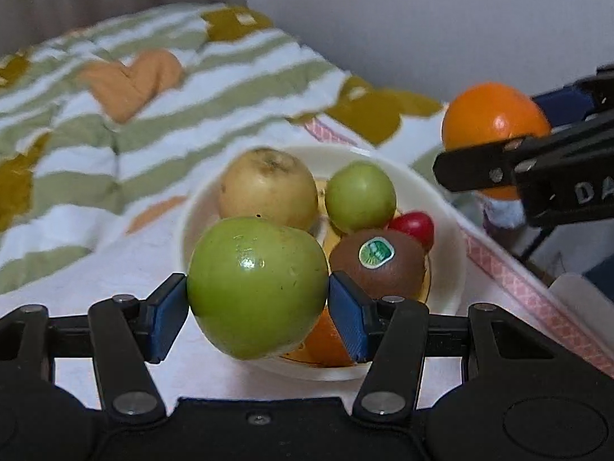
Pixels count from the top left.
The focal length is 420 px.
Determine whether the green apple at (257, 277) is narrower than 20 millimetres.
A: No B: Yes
A: No
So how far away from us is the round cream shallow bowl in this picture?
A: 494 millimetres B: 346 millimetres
B: 346 millimetres
